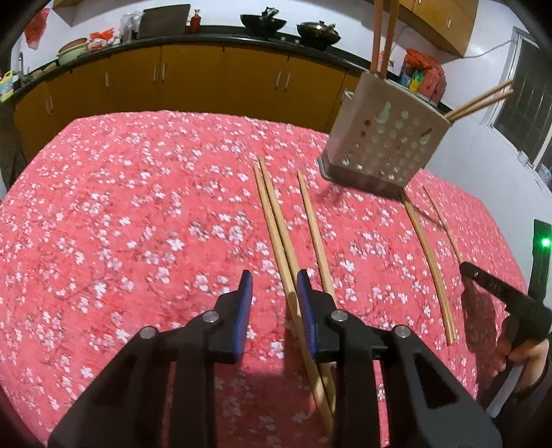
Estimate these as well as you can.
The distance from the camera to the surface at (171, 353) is 2.5 inches.
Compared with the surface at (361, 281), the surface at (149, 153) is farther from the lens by 1.8 inches.
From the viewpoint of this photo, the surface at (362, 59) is 52.0 inches away.
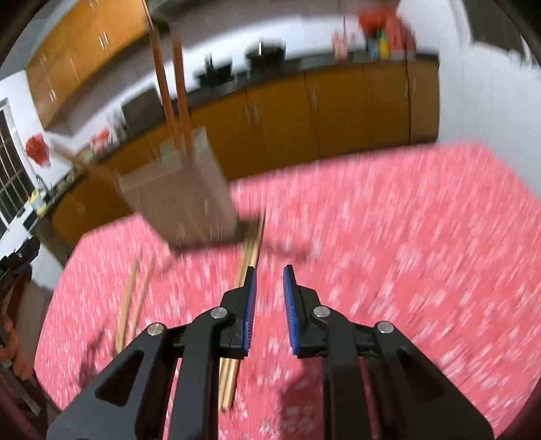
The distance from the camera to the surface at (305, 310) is 3.2 inches.
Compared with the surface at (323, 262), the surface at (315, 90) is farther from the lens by 34.2 inches.
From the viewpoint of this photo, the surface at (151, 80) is 52.5 inches away.
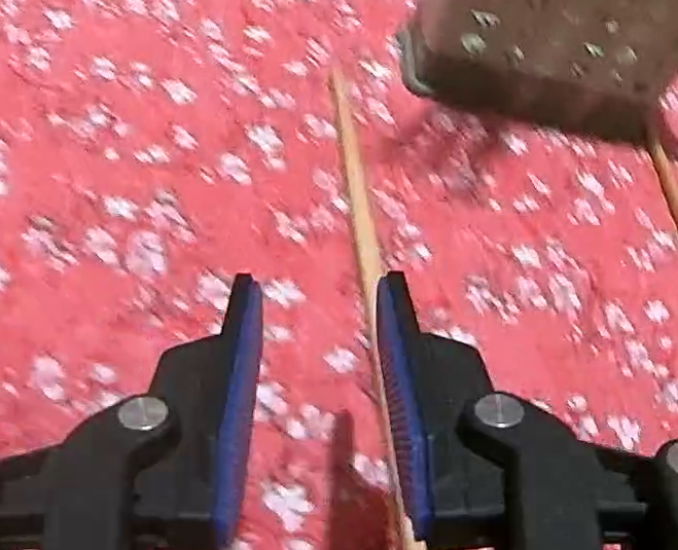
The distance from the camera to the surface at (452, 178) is 9.5 inches.
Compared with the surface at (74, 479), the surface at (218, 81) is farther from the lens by 6.7 inches.
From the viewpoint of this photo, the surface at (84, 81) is 8.7 inches away.
